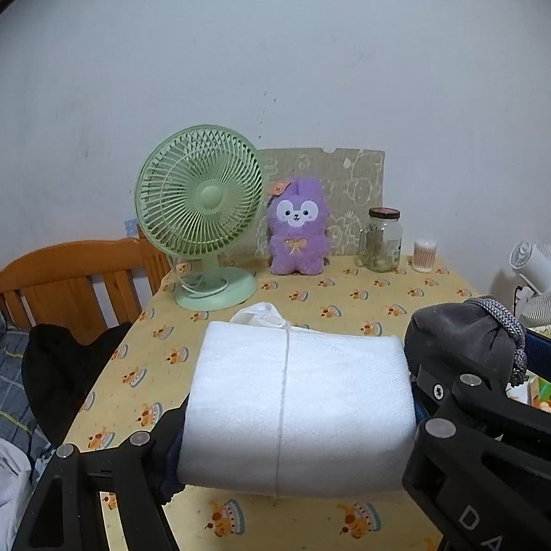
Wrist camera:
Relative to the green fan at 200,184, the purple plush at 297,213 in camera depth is farther.
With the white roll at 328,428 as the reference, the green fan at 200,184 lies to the left in the picture.
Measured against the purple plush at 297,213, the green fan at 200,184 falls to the left in the image.
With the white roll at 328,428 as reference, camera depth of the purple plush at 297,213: farther.
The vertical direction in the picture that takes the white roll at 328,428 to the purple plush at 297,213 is up.
